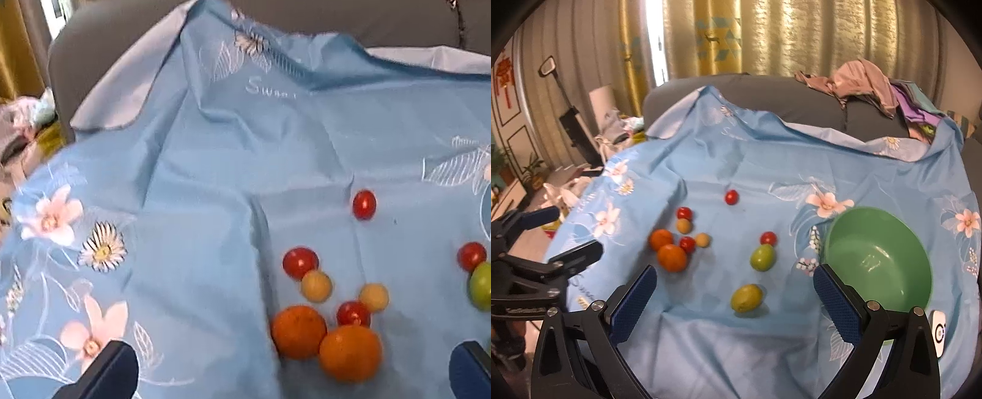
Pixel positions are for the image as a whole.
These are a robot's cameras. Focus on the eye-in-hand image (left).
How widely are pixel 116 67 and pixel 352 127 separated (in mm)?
387

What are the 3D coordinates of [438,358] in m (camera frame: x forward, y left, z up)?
(0.246, -0.149, -0.124)

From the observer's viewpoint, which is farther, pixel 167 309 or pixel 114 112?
pixel 114 112

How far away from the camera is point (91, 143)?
0.56 meters

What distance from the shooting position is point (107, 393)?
0.285 feet

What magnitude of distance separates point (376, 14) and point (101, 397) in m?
0.67

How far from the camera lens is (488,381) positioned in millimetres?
72

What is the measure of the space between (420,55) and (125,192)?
526 millimetres

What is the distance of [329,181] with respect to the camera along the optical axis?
379 mm

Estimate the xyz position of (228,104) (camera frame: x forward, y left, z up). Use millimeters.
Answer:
(564, 28, 147)

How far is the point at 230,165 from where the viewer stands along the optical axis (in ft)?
1.52

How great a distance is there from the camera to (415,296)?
11.60 inches

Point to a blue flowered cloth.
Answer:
(200, 181)

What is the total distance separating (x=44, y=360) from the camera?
28.9 centimetres

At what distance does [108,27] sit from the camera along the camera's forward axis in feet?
1.90

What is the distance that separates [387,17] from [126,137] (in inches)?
18.88

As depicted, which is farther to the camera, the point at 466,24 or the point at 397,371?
the point at 466,24
